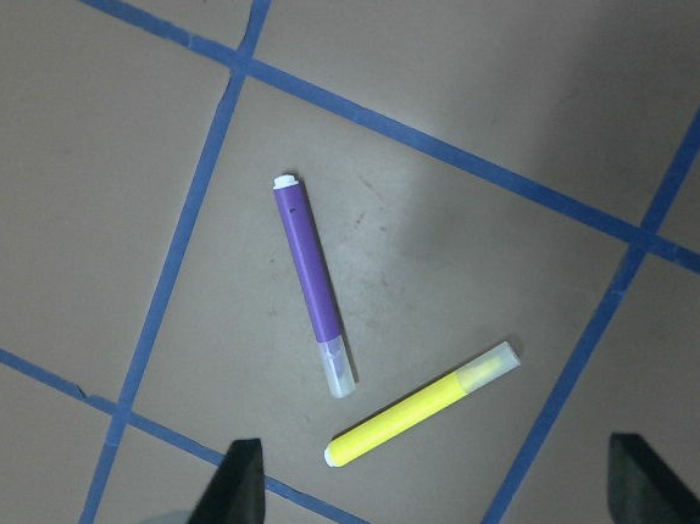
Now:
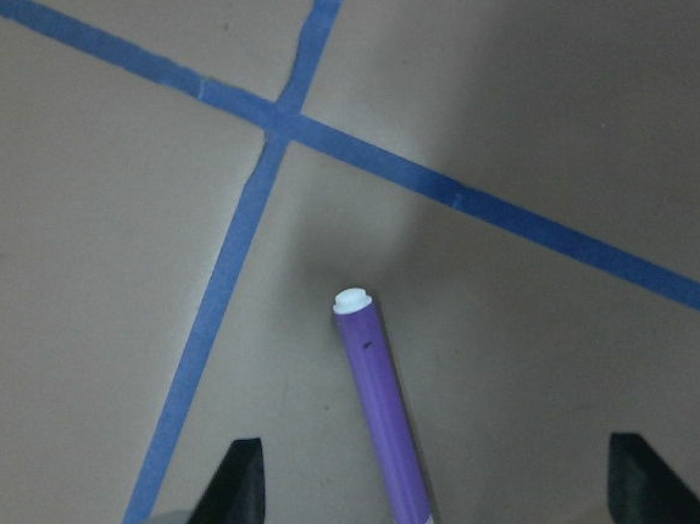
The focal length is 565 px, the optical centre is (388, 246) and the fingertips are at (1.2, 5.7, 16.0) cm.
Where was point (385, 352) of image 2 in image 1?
[307, 215]
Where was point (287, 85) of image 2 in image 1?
[243, 39]
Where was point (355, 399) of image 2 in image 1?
[291, 252]
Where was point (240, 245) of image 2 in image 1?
[215, 146]
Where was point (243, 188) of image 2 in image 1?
[216, 108]
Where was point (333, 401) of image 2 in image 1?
[277, 253]
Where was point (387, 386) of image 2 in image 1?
[307, 238]
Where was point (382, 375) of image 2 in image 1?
[303, 231]
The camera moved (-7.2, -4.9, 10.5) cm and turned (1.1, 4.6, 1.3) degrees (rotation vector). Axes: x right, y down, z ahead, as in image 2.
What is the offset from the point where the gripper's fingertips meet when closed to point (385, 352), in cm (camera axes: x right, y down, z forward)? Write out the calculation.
In image 1: (307, 215)
Lens distortion: small
Without the rotation = (307, 215) rotated by (-1.1, -4.6, -1.3) degrees = (260, 228)
Disparity in x = 260 - 385 = -125 px
Pixels from centre = 260 - 388 = -128 px
Depth = (focal length × move right - pixels from centre × move ahead) / disparity = (565 × (-7.2) - (-128) × 10.5) / (-125) = (-4068 - (-1344)) / (-125) = -2724 / (-125) = 21.8 cm
Right of the camera = (x - centre x) × depth / focal length = (385 - 388) × 21.8 / 565 = -0.1 cm
Down from the camera = (y - centre y) × depth / focal length = (352 - 246) × 21.8 / 565 = 4.1 cm
From the fingertips = (right, down, depth) - fingertips = (-0.1, 4.1, 21.8) - (1.2, 5.7, 16.0) = (-1.3, -1.6, 5.8) cm
Would closing now pinch that exact spot? no
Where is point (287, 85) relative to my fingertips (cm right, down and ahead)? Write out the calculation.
In image 1: (243, 39)
Lens distortion: small
Without the rotation = (243, 39) rotated by (-1.1, -4.6, -1.3) degrees = (190, 50)
Disparity in x = 190 - 287 = -97 px
Pixels from centre = 190 - 388 = -198 px
Depth = (focal length × move right - pixels from centre × move ahead) / disparity = (565 × (-7.2) - (-198) × 10.5) / (-97) = (-4068 - (-2079)) / (-97) = -1989 / (-97) = 20.5 cm
Right of the camera = (x - centre x) × depth / focal length = (287 - 388) × 20.5 / 565 = -3.7 cm
Down from the camera = (y - centre y) × depth / focal length = (85 - 246) × 20.5 / 565 = -5.8 cm
From the fingertips = (right, down, depth) - fingertips = (-3.7, -5.8, 20.5) - (1.2, 5.7, 16.0) = (-4.9, -11.5, 4.5) cm
Would closing now pinch that exact spot? no
